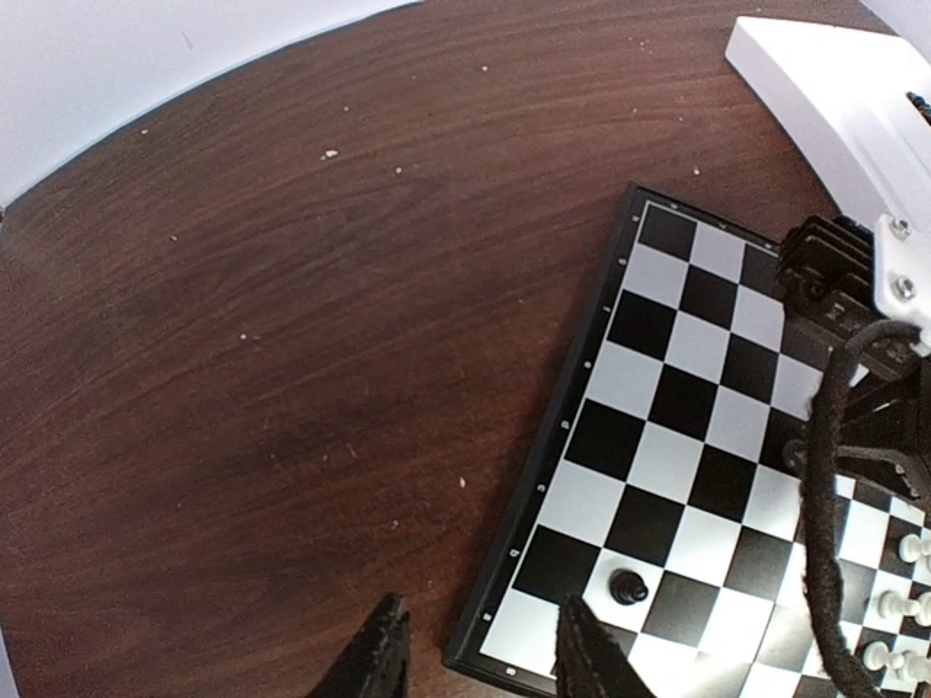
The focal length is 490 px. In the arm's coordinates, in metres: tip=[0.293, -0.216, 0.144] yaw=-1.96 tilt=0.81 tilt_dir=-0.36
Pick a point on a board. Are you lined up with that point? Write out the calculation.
Board: pixel (655, 476)
Going straight down, the gripper lands at: (491, 583)
Error right in the picture ≈ 0.076 m
Error up in the picture ≈ 0.046 m
Picture right, in the arm's axes = (cos(yaw), sin(yaw)) = (cos(-1.96), sin(-1.96)) = (-0.379, -0.925)
Picture up, in the arm's axes = (-sin(yaw), cos(yaw)) = (0.925, -0.379)
Move = error right · picture right + error up · picture up = 0.076 · (-0.379, -0.925) + 0.046 · (0.925, -0.379) = (0.014, -0.088) m
New position = tip + move = (0.293, -0.216) + (0.014, -0.088) = (0.307, -0.304) m
Distance to move = √(0.014² + (-0.088)²) = 0.089 m
Lined up (within 0.02 m)? 0.089 ≥ 0.02, so no
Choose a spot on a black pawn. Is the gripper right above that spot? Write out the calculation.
Black pawn: pixel (629, 589)
Going straight down, the gripper lands at: (491, 583)
Error right in the picture ≈ 0.062 m
Error up in the picture ≈ -0.005 m
Picture right, in the arm's axes = (cos(yaw), sin(yaw)) = (cos(-1.96), sin(-1.96)) = (-0.379, -0.925)
Picture up, in the arm's axes = (-sin(yaw), cos(yaw)) = (0.925, -0.379)
Move = error right · picture right + error up · picture up = 0.062 · (-0.379, -0.925) + (-0.005) · (0.925, -0.379) = (-0.028, -0.055) m
New position = tip + move = (0.293, -0.216) + (-0.028, -0.055) = (0.265, -0.271) m
Distance to move = √((-0.028)² + (-0.055)²) = 0.062 m
Lined up (within 0.02 m)? 0.062 ≥ 0.02, so no
